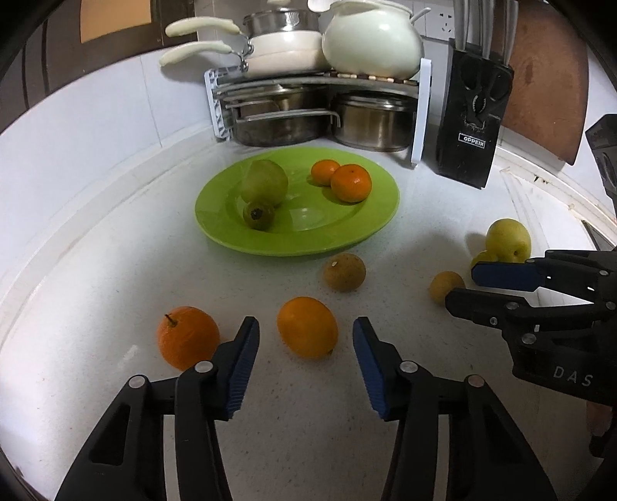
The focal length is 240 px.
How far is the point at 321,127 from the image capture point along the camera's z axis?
400mm

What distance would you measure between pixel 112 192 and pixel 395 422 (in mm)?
464

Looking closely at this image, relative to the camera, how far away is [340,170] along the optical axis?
0.728 ft

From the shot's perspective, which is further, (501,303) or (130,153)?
(130,153)

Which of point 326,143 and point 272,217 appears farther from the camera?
point 326,143

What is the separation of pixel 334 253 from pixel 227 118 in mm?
410

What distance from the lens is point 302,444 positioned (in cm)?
10.1

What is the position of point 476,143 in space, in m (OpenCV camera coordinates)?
(0.241, -0.168, 0.240)

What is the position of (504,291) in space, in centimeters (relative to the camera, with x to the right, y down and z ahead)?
(17.4, 2.6, 15.4)

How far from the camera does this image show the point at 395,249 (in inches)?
7.79

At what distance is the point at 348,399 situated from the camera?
4.64 inches

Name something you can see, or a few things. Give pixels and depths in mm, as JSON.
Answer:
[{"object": "knife block", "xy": [471, 127], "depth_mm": 232}]

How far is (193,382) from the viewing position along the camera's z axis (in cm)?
6.3

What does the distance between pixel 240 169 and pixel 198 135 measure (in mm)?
215

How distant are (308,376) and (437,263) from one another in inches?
5.57

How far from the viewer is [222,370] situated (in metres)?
0.072

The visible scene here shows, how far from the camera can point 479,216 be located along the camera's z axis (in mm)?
231

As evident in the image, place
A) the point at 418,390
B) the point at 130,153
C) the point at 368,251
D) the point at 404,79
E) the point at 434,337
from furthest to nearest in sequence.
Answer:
the point at 130,153 > the point at 404,79 > the point at 368,251 > the point at 434,337 > the point at 418,390
